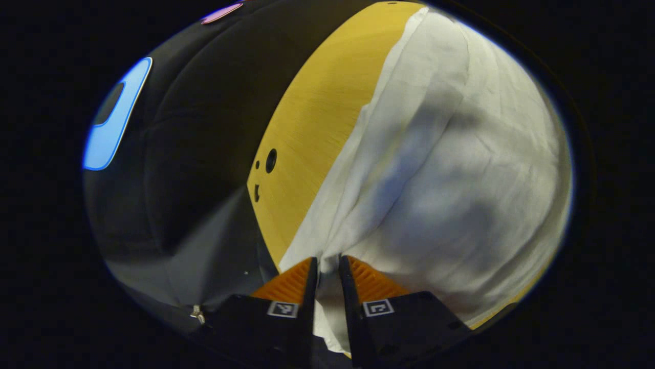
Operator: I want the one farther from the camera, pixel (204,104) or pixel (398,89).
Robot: Pixel (204,104) is further away.
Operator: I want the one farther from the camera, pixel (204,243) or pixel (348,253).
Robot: Pixel (204,243) is further away.
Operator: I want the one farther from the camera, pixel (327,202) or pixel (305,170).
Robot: Pixel (305,170) is further away.
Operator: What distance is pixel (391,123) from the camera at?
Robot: Depth: 118 mm.
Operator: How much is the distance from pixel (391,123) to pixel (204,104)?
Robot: Straight line: 377 mm.
